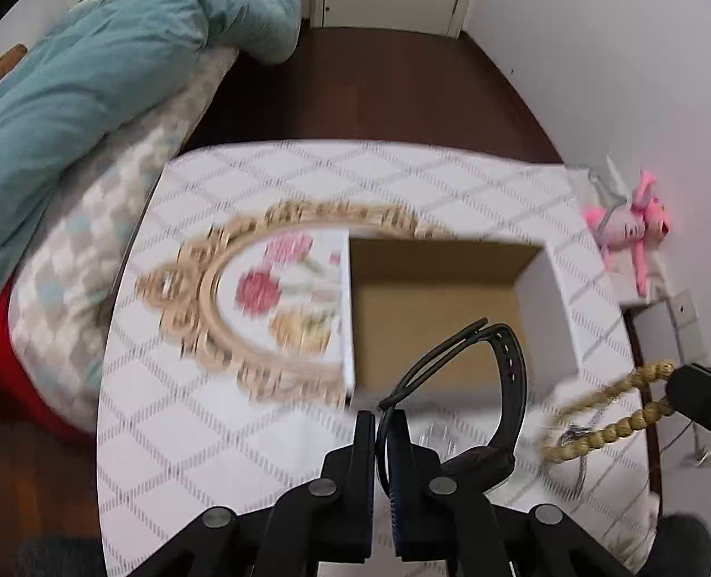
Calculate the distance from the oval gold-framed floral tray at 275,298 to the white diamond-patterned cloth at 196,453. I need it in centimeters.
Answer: 15.3
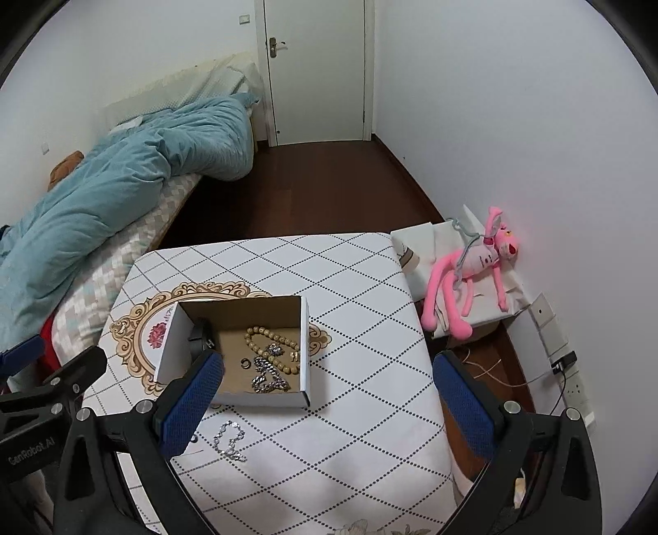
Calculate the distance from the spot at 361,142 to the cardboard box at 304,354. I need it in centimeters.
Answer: 228.1
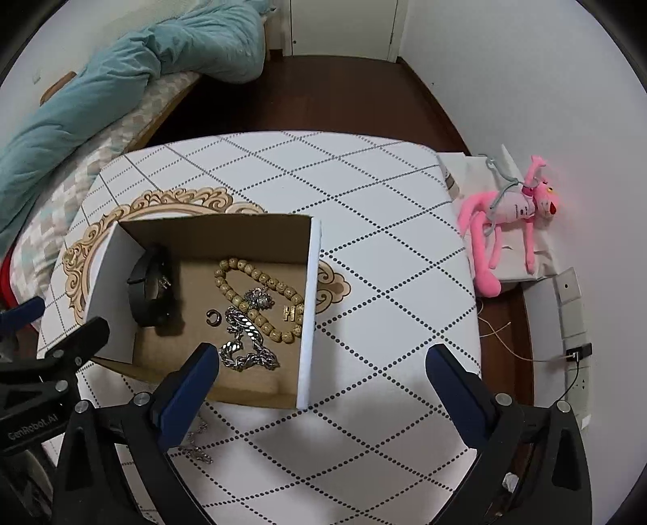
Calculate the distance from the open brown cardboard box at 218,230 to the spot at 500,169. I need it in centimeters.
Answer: 78.3
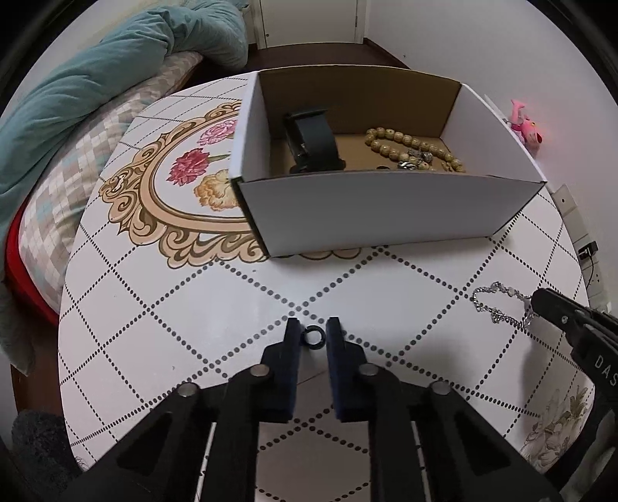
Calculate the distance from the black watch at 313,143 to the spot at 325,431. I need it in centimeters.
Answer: 16.3
